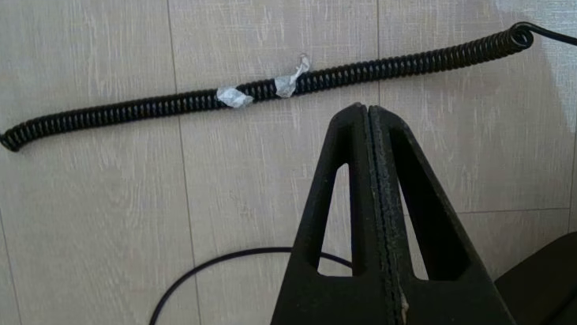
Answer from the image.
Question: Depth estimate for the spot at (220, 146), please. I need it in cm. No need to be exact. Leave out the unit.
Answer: 53

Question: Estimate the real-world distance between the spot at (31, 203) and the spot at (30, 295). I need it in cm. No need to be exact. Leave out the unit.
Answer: 11

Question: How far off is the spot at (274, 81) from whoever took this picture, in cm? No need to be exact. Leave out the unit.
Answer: 49

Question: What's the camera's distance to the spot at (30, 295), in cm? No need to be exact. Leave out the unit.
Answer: 58

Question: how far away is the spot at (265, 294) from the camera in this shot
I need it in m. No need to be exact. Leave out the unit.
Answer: 0.57

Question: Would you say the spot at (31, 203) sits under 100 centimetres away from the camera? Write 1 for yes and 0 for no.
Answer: 1

